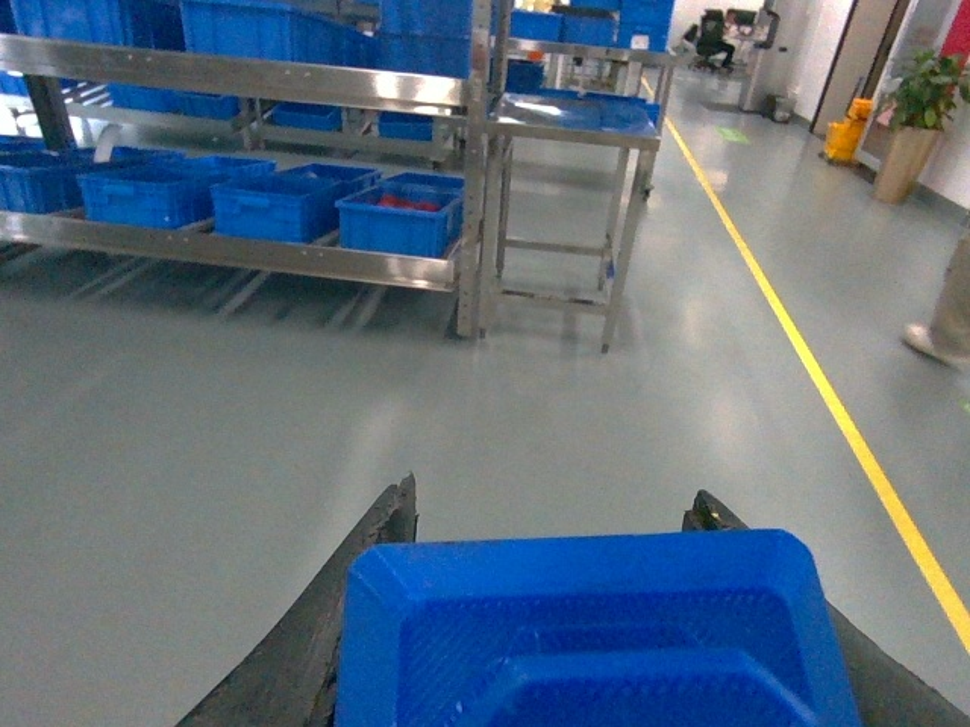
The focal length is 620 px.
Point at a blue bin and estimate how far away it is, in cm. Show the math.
Location: (699, 629)
Opposite edges: (344, 629), (832, 629)
Size in the image = 832 − 344 = 488 px
True size ≈ 4.9 cm
Depth = focal length × true size / size in the image = 620 × 4.9 / 488 = 6.2 cm
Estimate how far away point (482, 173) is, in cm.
195.9
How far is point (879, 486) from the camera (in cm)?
175.4
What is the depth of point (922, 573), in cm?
148.9
